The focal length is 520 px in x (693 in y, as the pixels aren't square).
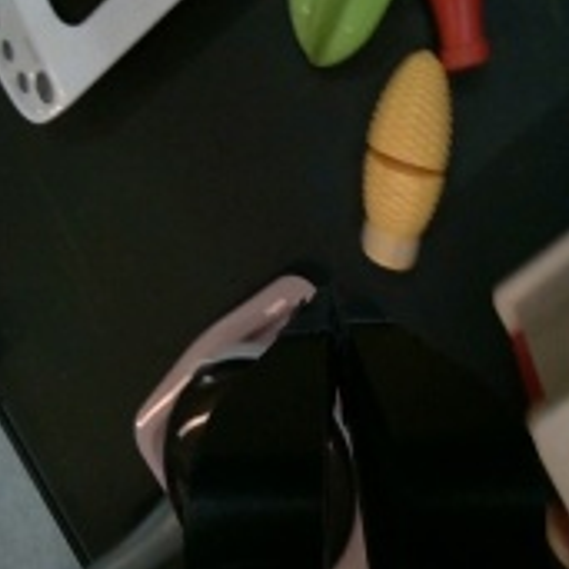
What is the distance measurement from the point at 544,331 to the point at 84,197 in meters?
0.262

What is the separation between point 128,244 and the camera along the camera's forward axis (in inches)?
12.76

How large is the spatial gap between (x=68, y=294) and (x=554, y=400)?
0.288m

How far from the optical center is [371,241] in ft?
0.852

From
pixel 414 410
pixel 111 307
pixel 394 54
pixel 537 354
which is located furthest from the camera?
pixel 111 307

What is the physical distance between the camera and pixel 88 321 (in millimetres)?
346

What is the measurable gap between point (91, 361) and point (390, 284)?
7.90 inches

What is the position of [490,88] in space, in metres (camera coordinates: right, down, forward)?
(0.102, -0.073, 0.250)

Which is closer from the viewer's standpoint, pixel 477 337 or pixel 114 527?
pixel 477 337

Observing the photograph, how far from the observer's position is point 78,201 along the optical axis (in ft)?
1.069

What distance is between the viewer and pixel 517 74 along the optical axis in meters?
0.246

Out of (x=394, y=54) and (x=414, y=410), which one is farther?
(x=394, y=54)

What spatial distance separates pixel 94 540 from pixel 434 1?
0.351 metres

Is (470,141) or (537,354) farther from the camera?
(470,141)

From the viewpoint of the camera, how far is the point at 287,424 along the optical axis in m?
0.083

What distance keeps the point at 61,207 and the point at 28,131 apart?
0.130 feet

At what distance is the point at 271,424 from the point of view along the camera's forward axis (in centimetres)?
8.3

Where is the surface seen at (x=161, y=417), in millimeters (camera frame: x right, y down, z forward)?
(-77, 62, 335)

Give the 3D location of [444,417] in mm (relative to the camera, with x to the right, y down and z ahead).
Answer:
(25, 15, 80)

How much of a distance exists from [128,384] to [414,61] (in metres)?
0.235

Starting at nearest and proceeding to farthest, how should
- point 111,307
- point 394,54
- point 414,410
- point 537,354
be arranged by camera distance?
point 414,410
point 537,354
point 394,54
point 111,307

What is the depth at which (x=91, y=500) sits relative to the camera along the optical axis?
0.383 m

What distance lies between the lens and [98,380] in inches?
13.99
